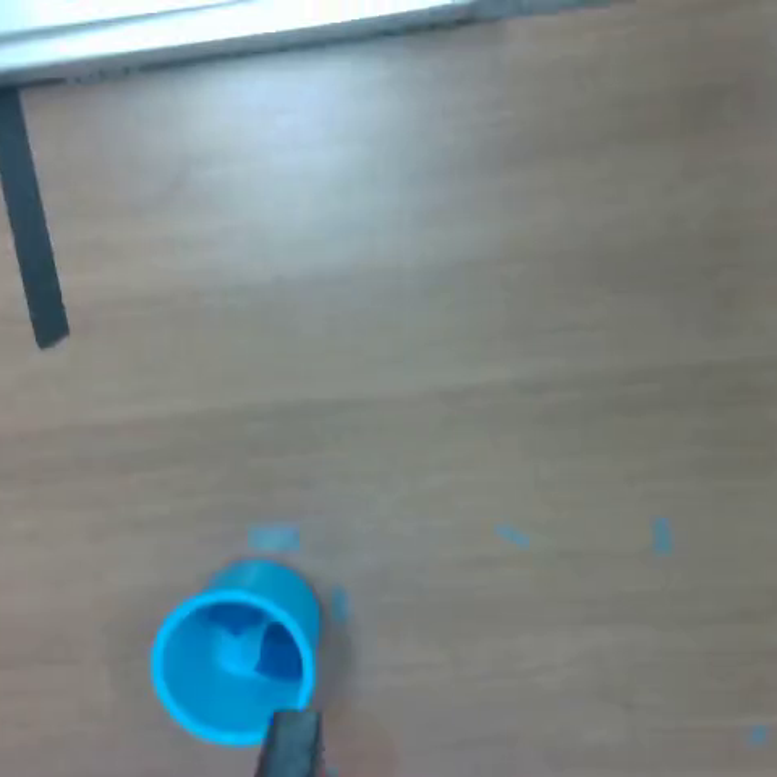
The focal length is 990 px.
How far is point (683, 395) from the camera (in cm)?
61.3
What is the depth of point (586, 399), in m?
0.62
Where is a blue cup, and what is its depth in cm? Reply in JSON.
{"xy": [235, 651], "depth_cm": 66.8}
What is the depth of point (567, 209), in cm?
59.4
